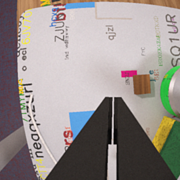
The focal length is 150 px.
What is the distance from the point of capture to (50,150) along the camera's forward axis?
21.4 centimetres

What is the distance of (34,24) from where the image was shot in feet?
0.667

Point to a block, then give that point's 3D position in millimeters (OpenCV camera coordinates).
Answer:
(141, 84), at (72, -8, 195)

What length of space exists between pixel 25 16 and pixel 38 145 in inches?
8.17

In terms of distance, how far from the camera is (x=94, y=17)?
20.3cm

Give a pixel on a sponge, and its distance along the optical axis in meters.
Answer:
[176,143], 0.173 meters

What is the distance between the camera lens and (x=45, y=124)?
212 mm

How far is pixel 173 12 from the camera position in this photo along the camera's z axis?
20.1cm

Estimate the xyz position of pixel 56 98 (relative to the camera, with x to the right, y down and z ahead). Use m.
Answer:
(-0.050, 0.012, 0.210)

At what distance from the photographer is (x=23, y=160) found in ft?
3.700

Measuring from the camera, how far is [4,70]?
108.2 centimetres

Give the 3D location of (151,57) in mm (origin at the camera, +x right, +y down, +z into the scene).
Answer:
(93, -50, 206)

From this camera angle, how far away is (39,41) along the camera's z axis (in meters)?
0.205

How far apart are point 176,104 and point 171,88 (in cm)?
2.3
